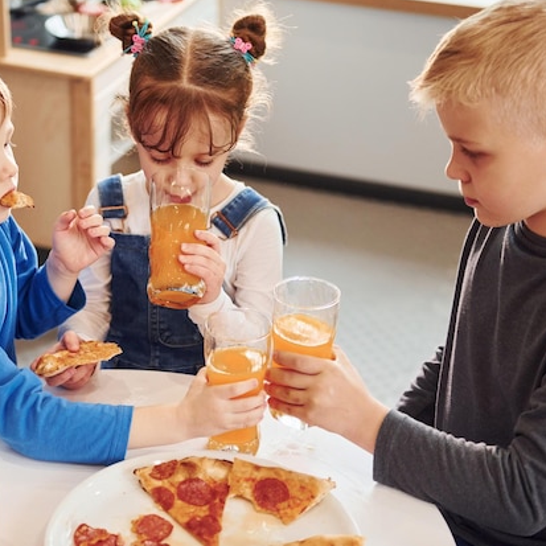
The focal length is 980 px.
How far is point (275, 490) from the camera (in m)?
1.314
